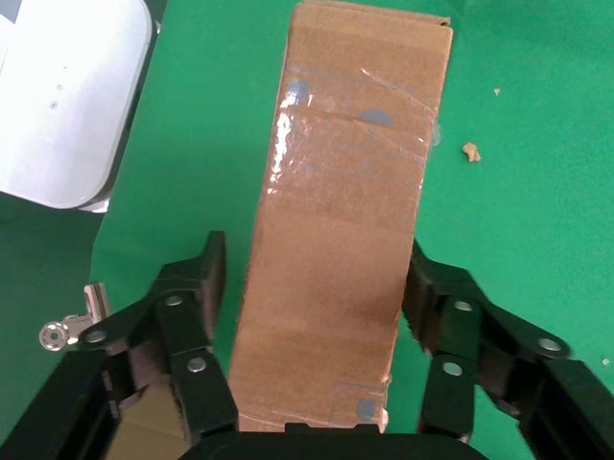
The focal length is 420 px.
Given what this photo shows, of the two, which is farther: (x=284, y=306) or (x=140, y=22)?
(x=140, y=22)

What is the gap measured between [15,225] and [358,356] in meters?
1.254

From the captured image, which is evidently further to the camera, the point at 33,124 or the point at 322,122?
the point at 33,124

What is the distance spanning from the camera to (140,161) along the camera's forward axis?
0.388 metres

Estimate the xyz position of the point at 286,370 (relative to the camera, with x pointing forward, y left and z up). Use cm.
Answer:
(13.5, 0.7, -4.6)

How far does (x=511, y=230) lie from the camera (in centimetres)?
36.8

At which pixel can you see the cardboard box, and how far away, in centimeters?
[342,219], 13.2 centimeters

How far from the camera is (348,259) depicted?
133 millimetres

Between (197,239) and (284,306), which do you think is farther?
(197,239)

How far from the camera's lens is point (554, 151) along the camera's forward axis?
36.6 cm

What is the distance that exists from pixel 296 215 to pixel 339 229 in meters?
0.014

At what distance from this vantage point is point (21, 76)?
71.3 cm

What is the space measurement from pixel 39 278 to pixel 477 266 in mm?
1130

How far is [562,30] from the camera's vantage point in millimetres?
366

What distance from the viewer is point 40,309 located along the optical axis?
1.085 metres

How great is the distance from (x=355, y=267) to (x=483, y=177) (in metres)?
0.280

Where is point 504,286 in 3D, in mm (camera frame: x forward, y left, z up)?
(367, -169, -48)

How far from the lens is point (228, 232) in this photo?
1.249ft
